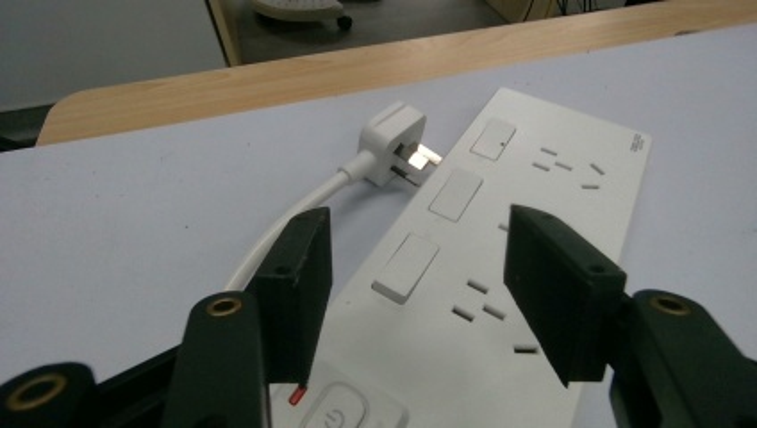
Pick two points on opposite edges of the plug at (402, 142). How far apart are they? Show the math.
Physical span ≈ 4.2 cm
Edge pixels: (366, 179), (424, 121)
Apparent span = √((424 - 366)² + (179 - 121)²) = 82 px
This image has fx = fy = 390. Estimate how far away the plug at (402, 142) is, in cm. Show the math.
Depth = focal length × physical span / apparent span = 390 × 4.2 / 82 = 20.0 cm
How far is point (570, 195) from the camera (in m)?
0.173
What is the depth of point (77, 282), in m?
0.172
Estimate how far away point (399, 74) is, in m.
0.318
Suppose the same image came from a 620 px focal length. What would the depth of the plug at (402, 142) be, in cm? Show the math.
Depth = focal length × physical span / apparent span = 620 × 4.2 / 82 = 31.8 cm
